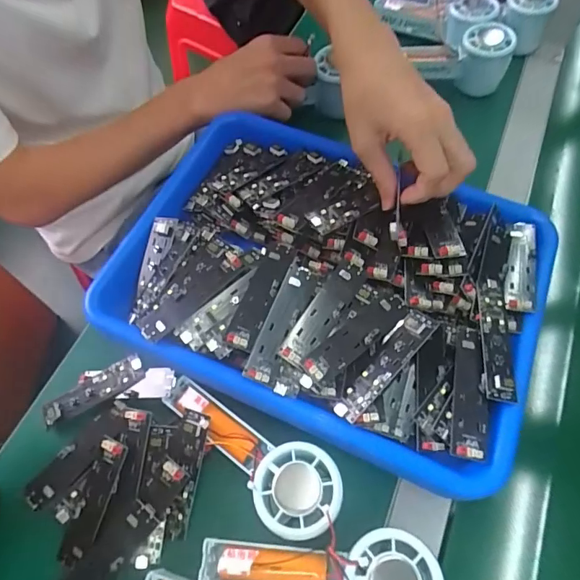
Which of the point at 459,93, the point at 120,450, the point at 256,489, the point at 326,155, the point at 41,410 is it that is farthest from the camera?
the point at 459,93

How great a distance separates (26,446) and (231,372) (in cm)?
18.1

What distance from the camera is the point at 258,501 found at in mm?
282

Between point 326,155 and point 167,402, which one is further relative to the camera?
point 326,155

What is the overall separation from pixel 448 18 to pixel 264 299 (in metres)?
0.45

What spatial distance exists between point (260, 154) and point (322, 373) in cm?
23.3

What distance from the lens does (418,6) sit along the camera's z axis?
572 millimetres

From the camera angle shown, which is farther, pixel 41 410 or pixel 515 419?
pixel 41 410

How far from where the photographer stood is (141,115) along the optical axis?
1.495 feet

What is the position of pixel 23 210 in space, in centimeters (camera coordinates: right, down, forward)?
(-28.8, -8.6, 47.4)

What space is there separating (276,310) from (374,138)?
0.511ft

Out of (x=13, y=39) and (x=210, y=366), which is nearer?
(x=210, y=366)

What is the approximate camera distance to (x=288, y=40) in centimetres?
45.1

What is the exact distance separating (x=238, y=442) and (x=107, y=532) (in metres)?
0.11

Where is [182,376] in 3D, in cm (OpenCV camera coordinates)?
(-8.4, 6.8, 34.4)

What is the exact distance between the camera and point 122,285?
0.37 metres

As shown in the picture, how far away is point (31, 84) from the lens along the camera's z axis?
16.96 inches

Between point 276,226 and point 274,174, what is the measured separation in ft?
0.20

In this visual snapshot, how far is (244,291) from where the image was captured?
0.34m

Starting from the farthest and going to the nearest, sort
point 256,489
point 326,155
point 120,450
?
point 326,155, point 120,450, point 256,489

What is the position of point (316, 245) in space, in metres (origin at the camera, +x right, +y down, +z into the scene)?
(0.023, -0.038, 0.379)

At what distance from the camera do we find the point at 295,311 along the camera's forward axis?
1.067 feet

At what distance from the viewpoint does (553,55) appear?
0.57 metres
